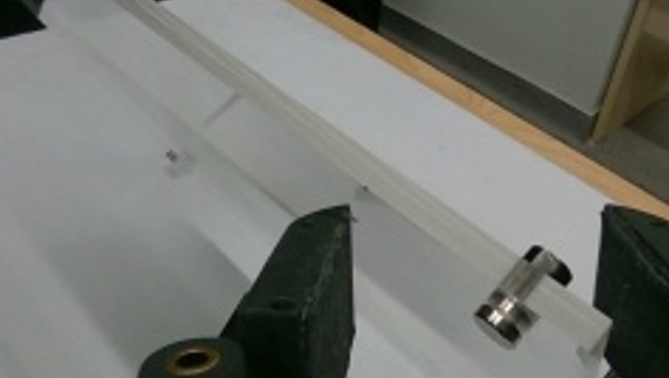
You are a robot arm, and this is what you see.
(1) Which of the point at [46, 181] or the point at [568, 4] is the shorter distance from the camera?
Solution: the point at [46, 181]
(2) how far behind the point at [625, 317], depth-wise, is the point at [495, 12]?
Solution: 153.2 centimeters
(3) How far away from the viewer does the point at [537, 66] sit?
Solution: 158.6 centimeters
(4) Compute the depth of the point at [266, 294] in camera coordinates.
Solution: 7.7 centimeters
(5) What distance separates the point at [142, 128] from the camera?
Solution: 47.9 centimeters
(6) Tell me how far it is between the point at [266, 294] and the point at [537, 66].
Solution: 164.1 centimeters
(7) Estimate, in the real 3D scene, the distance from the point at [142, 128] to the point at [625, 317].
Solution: 43.9 centimeters
